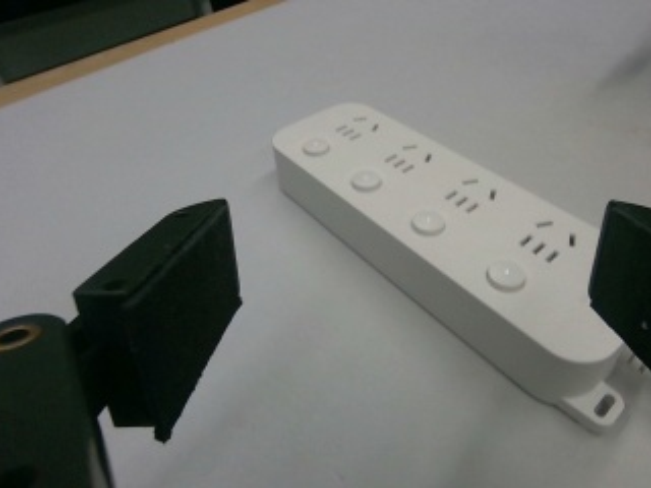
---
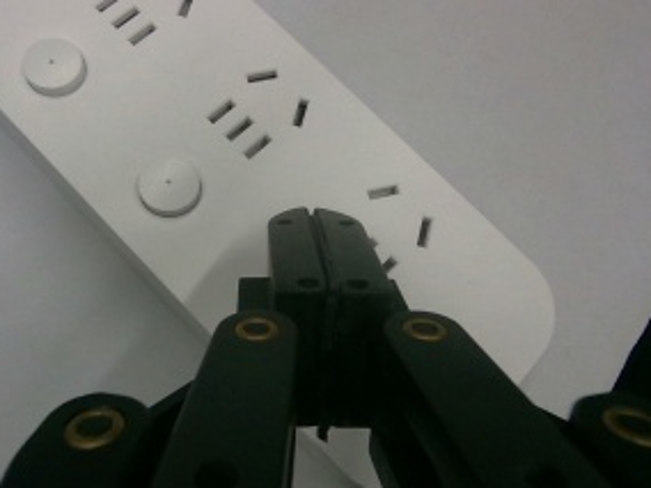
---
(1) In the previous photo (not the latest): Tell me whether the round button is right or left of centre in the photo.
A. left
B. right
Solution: B.
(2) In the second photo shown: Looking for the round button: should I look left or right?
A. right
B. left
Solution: B.
